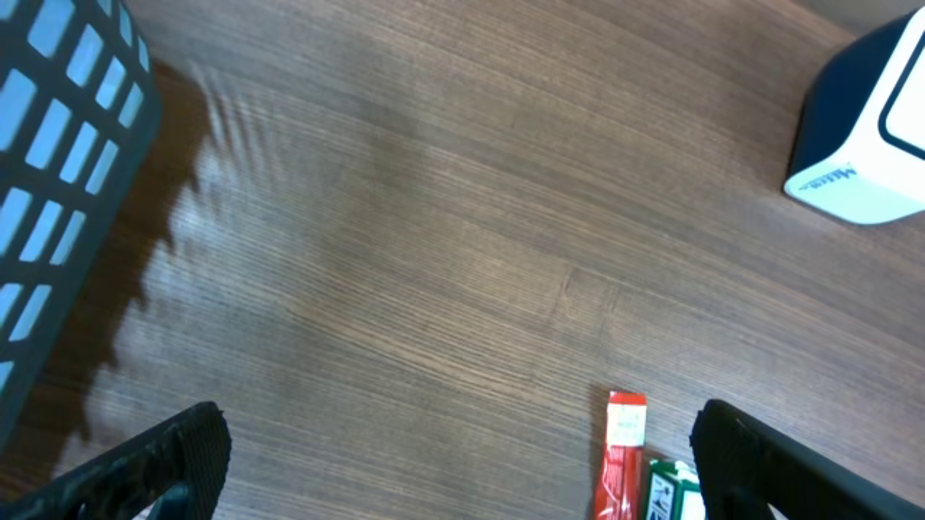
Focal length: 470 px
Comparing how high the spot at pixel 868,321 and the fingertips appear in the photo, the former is higher.
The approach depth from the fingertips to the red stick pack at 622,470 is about 139 mm.
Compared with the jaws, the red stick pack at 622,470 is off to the right.
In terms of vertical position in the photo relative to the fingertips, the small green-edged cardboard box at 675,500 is further down.
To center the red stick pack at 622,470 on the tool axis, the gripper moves 102 mm to the right and 180 mm down.
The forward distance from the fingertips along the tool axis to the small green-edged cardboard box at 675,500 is 113 mm.
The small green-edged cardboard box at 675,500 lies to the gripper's right.
